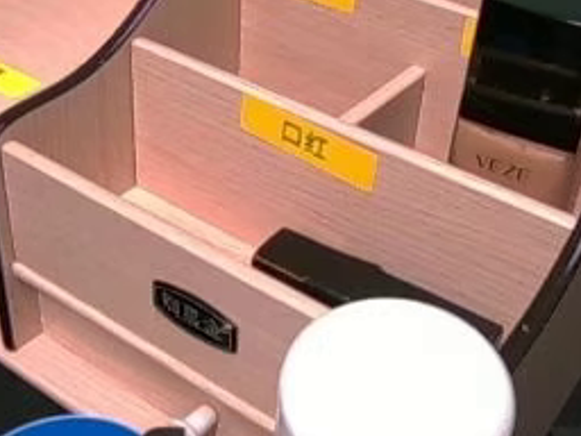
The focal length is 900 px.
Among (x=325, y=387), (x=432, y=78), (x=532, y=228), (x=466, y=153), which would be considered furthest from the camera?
(x=432, y=78)

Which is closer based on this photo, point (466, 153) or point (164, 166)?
point (466, 153)

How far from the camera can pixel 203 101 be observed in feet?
0.954

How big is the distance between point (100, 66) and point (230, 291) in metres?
0.100

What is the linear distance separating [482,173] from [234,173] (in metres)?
0.081

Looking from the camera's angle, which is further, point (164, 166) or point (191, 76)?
point (164, 166)

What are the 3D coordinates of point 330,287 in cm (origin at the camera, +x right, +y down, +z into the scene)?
(1.2, 2.0, 26.6)

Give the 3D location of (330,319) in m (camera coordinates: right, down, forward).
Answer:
(0.006, 0.015, 0.138)

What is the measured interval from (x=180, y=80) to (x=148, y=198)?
0.178 feet

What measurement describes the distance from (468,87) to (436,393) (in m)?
0.151

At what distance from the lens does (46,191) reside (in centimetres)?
26.7

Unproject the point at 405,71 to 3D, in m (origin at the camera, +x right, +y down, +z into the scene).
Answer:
(0.039, -0.050, 0.303)

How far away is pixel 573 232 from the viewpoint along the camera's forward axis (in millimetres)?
223

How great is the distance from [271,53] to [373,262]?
0.354 feet

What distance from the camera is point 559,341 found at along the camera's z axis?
0.245 m

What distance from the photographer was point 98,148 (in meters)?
0.308

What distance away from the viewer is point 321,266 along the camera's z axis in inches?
10.76

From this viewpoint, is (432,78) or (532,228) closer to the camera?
(532,228)

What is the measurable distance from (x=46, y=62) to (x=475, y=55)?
161mm

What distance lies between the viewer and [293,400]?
0.416 feet

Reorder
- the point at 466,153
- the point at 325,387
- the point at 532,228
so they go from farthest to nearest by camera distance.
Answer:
the point at 466,153 → the point at 532,228 → the point at 325,387

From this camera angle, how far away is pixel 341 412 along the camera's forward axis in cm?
12.6

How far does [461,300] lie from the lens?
0.863ft
